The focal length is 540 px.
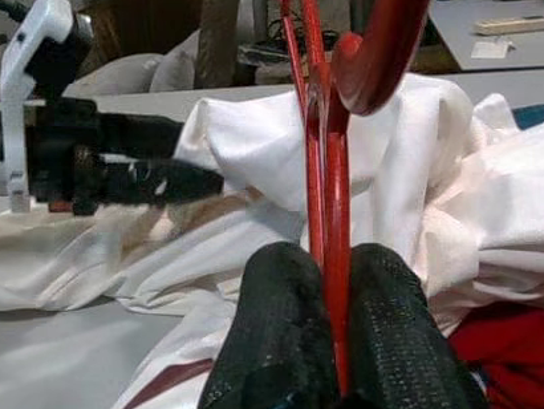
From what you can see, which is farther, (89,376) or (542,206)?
(89,376)

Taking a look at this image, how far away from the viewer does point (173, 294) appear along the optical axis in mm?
349

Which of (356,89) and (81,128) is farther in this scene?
(81,128)

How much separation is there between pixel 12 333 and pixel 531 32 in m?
0.94

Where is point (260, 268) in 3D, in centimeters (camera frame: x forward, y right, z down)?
(8.2, -0.2, 1.0)

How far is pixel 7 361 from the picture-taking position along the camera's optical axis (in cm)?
33.5

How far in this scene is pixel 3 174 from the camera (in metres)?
0.30

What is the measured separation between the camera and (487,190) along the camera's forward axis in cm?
24.6

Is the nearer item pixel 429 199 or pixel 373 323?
pixel 373 323

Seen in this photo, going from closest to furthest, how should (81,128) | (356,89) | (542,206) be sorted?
(356,89) < (542,206) < (81,128)

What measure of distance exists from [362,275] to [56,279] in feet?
1.10

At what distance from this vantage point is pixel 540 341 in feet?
0.76

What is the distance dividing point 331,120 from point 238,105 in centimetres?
22.1

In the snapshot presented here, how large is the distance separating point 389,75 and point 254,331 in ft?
0.11

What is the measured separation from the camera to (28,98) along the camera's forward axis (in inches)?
11.33

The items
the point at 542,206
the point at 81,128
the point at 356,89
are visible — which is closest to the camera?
the point at 356,89

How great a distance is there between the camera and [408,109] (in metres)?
0.24

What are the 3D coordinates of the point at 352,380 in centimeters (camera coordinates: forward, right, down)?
(6.6, 1.0, 2.2)

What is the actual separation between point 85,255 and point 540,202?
288mm

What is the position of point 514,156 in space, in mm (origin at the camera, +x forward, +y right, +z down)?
(251, 114, -23)

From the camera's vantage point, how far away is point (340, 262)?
82 millimetres

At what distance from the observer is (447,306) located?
0.24m
